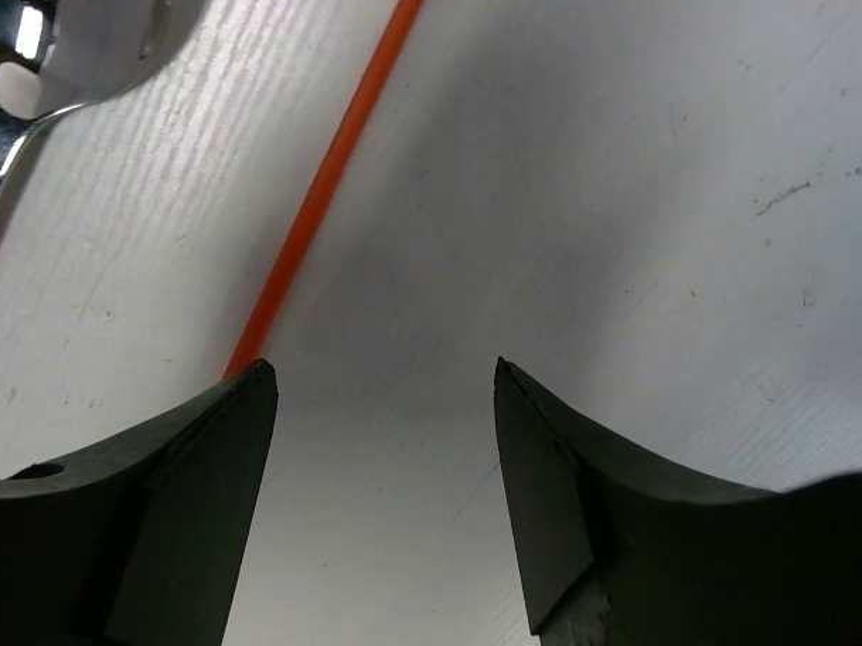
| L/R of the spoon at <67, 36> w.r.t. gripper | left |
